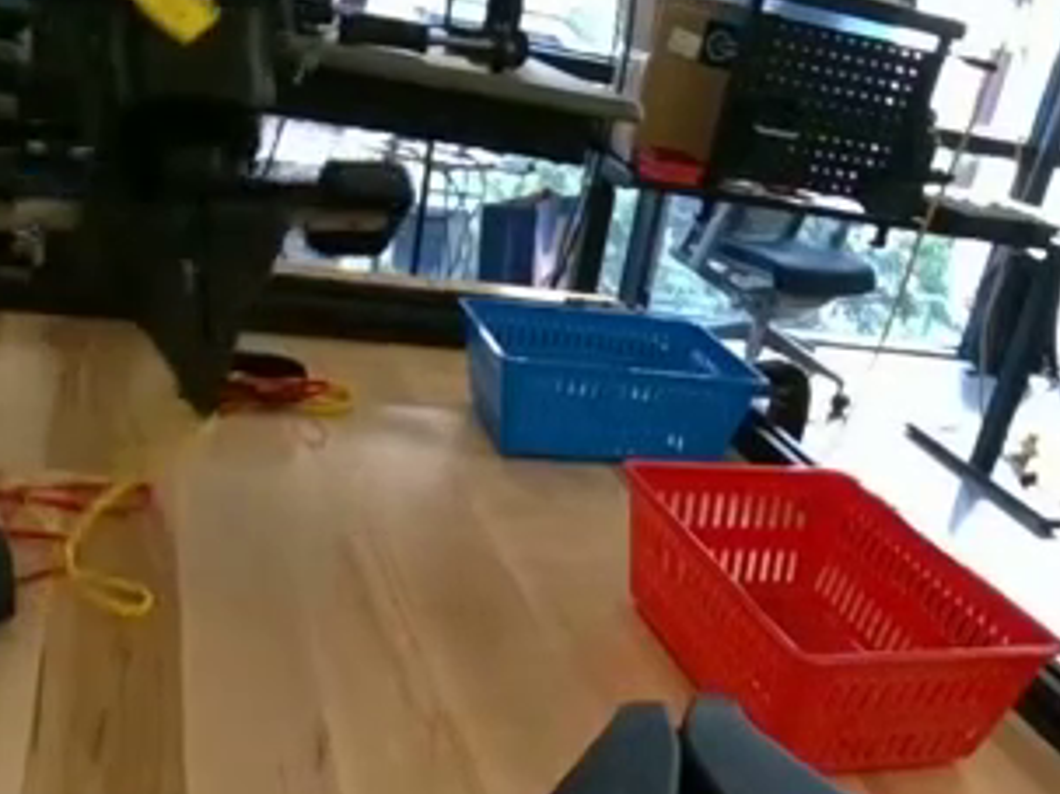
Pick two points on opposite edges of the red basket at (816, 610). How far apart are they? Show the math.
Real span ≈ 16.8 cm
Edge pixels: (627, 467), (981, 741)
Apparent span = √((981 − 627)² + (741 − 467)²) = 448 px
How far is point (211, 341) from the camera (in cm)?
42.7
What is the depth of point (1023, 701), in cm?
45.2
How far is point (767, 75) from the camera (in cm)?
222.2
